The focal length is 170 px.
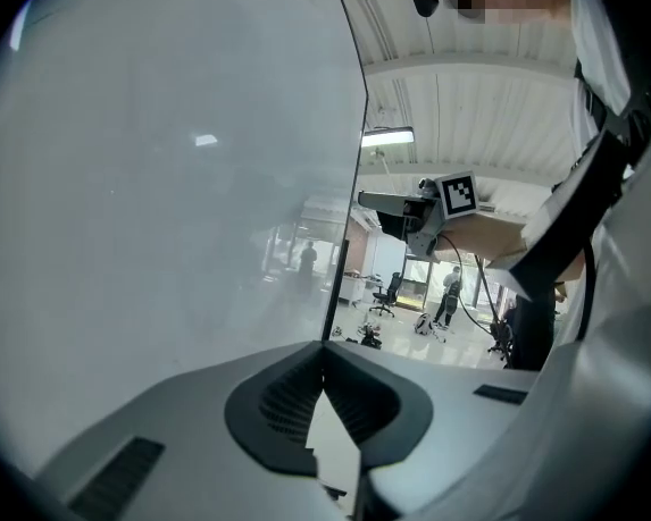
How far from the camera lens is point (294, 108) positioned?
168 millimetres

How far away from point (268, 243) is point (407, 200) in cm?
22.8

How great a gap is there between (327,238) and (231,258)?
0.838 feet

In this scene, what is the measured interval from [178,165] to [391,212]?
0.927 ft

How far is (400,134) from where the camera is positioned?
151.5 cm

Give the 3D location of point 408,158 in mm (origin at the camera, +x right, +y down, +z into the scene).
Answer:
(1423, -1730, 2481)

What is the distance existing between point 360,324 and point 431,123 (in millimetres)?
3692

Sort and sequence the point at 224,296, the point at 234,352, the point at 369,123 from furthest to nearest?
the point at 369,123
the point at 234,352
the point at 224,296

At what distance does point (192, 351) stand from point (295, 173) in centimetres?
22.8

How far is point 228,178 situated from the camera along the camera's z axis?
12.0 cm

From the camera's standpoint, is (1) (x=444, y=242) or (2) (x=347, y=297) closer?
(1) (x=444, y=242)

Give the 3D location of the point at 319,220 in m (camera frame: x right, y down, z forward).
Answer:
(-0.011, -0.075, 0.317)

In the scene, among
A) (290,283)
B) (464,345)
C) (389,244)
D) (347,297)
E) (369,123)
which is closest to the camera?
(290,283)

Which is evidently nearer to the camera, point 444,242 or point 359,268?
point 444,242

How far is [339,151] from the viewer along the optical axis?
337mm

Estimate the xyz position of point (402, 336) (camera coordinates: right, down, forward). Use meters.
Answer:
(1.656, 1.648, 3.367)

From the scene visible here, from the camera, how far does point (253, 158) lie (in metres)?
0.14

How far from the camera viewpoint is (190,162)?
0.09 meters

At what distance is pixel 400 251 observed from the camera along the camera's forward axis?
5.84 m

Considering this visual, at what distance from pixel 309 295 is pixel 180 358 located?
25.3 centimetres

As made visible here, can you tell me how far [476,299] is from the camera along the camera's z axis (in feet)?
14.03

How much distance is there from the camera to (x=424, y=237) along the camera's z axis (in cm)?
27.3
